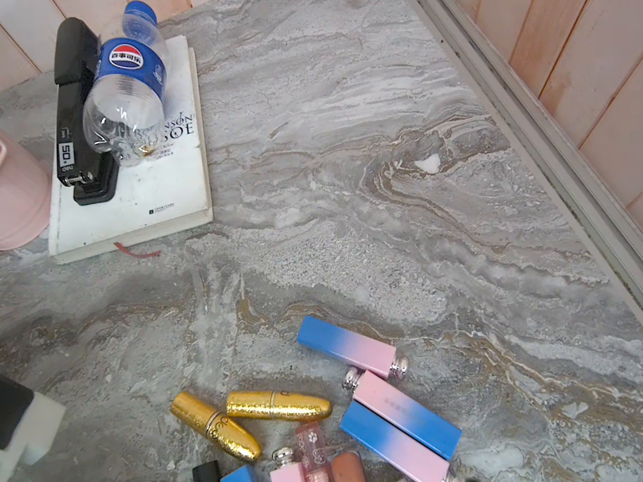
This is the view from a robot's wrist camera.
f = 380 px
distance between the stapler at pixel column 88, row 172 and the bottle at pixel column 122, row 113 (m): 0.058
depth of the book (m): 0.340
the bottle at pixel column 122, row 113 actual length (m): 0.159
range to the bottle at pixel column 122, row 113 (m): 0.314
